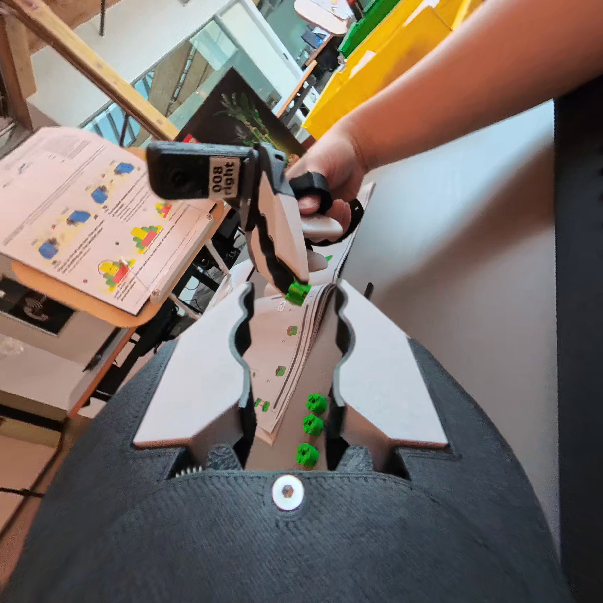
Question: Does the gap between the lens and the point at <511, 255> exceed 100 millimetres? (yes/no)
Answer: yes

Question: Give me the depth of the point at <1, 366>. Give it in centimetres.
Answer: around 313.8 centimetres

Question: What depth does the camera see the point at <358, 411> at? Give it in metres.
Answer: around 0.069 metres

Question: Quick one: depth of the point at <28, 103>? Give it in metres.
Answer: around 3.190 metres

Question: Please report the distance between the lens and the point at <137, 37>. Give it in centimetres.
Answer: around 405.6 centimetres

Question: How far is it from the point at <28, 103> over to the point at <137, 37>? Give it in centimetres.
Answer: around 198.2 centimetres

